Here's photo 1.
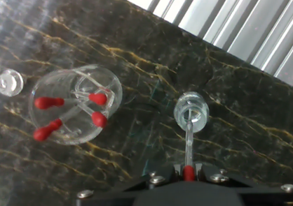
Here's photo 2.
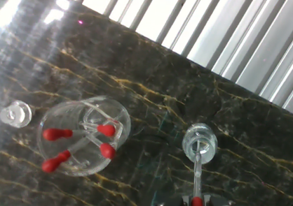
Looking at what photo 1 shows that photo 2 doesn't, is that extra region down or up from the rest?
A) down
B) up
A) down

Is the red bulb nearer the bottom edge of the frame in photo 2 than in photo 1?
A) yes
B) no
A) yes

